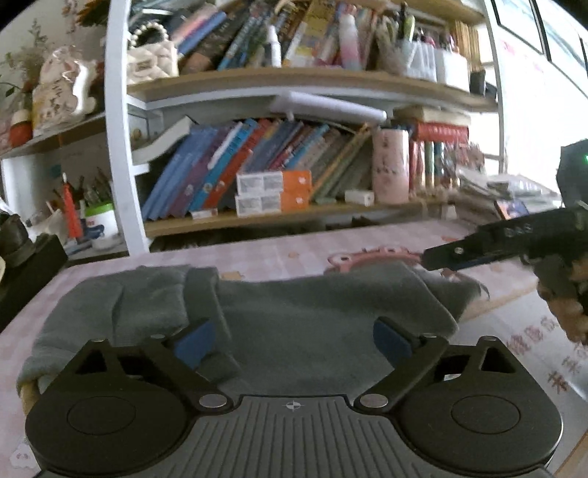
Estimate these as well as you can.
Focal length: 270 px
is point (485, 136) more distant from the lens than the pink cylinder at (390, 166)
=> Yes
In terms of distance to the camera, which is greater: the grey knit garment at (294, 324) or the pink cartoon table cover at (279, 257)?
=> The pink cartoon table cover
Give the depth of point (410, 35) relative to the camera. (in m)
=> Approximately 0.402 metres
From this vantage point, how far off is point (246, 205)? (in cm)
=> Approximately 51.1 centimetres
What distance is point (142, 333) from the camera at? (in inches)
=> Approximately 7.6 inches
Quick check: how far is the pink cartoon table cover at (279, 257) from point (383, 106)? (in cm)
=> Approximately 55.4 centimetres
